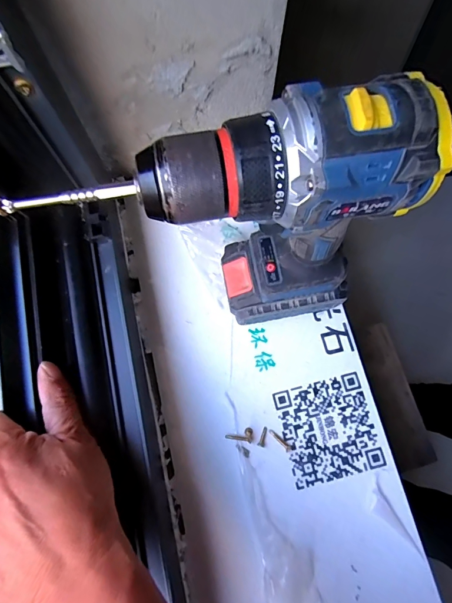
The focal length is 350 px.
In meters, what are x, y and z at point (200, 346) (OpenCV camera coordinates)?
(-0.026, 0.048, 0.374)

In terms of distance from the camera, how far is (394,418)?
2.524 ft

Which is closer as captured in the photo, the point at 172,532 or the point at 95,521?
the point at 95,521

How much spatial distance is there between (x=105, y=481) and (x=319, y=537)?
0.682 feet

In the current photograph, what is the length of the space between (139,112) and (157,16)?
9.0cm

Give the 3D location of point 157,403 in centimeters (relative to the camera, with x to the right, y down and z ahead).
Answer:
(-6.9, 10.2, 35.7)

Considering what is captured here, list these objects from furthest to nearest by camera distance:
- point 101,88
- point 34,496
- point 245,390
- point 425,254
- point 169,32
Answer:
point 425,254, point 245,390, point 101,88, point 169,32, point 34,496

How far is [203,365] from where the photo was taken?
368 mm

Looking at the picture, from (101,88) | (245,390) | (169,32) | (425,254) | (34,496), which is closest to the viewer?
(34,496)

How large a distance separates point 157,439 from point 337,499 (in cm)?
18.0

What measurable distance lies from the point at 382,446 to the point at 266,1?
395mm

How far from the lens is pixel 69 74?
0.288 meters

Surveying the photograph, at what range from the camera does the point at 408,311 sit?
4.678 ft

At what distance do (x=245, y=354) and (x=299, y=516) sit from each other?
15.9 cm

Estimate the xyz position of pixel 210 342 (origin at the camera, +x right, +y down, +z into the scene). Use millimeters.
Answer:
(-17, 43, 375)

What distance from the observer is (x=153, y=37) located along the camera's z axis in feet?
0.895

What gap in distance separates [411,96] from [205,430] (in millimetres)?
310

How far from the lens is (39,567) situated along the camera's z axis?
0.206m

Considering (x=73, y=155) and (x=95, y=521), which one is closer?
(x=95, y=521)

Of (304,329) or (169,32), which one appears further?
(304,329)

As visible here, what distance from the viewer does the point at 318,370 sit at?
0.366 m

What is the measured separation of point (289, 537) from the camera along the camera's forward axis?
0.325 metres

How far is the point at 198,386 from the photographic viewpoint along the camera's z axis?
362 millimetres
